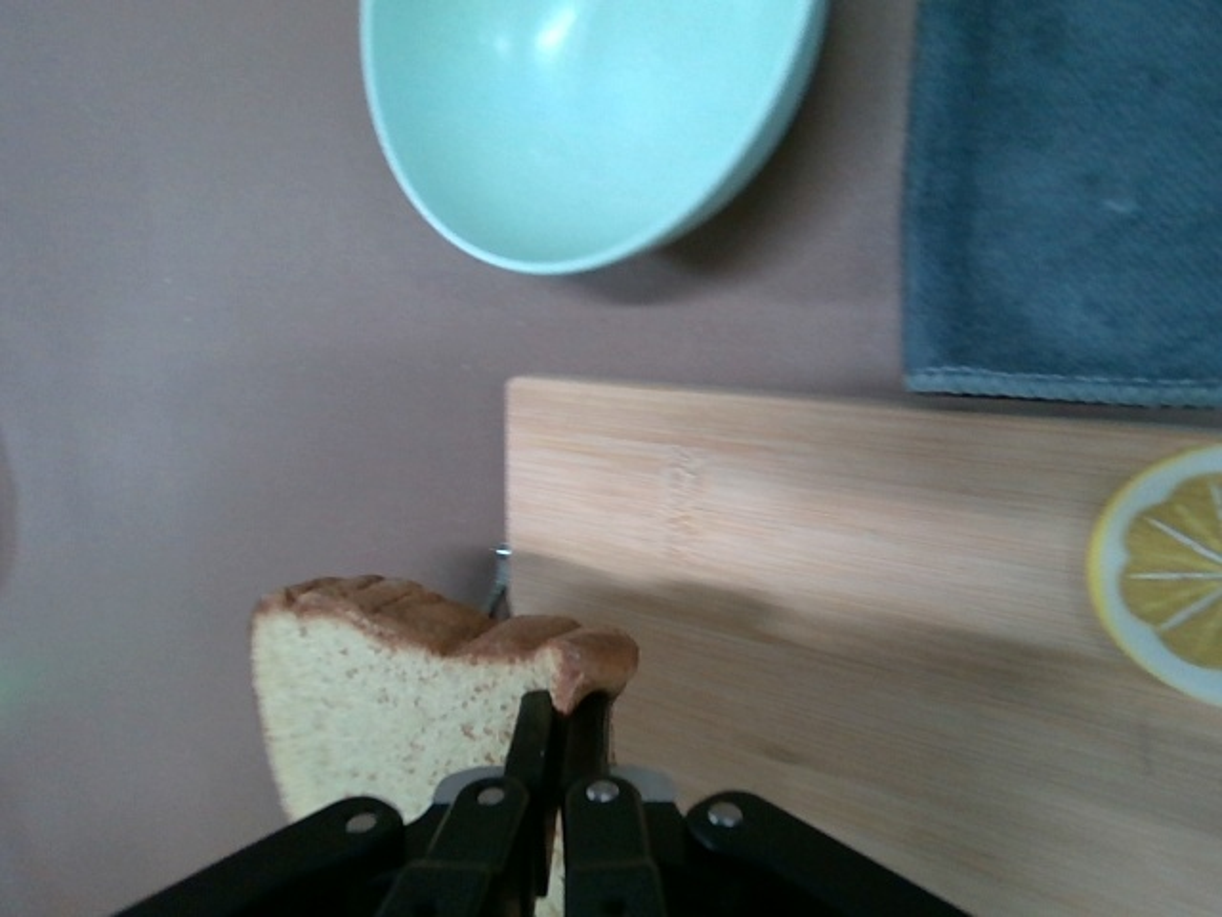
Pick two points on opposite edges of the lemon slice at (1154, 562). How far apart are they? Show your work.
Real size ~ 4.8 cm
Edges: (1154, 465), (1154, 675)
Size in pixels = 675 - 465 = 210 px
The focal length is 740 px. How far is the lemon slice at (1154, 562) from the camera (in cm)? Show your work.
Depth = focal length * real size / size in pixels = 740 * 4.8 / 210 = 16.9 cm
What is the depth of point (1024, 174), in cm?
17.3
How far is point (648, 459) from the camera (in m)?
0.23
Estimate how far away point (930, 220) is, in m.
0.18
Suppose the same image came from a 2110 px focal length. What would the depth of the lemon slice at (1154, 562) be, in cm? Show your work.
Depth = focal length * real size / size in pixels = 2110 * 4.8 / 210 = 48.2 cm
